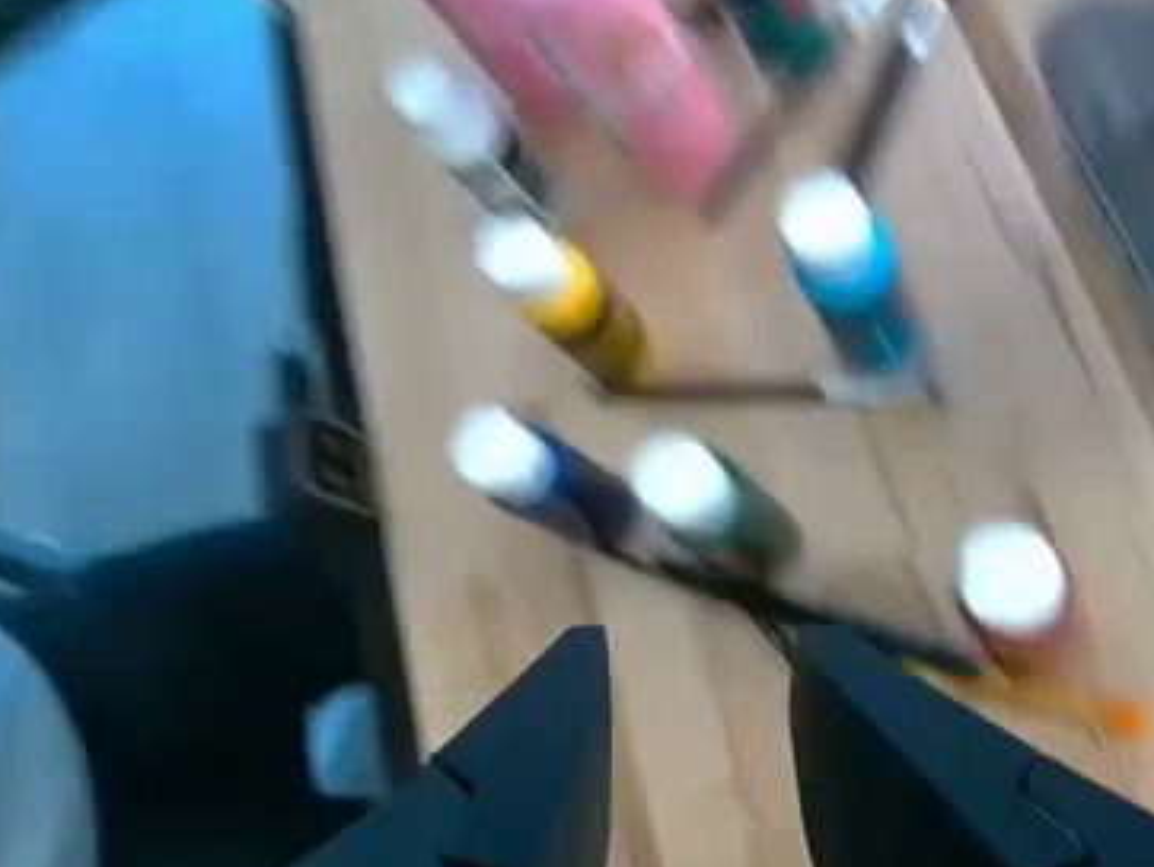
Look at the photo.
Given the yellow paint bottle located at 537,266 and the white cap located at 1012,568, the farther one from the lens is the yellow paint bottle.
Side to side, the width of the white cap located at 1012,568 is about 2.8 centimetres.
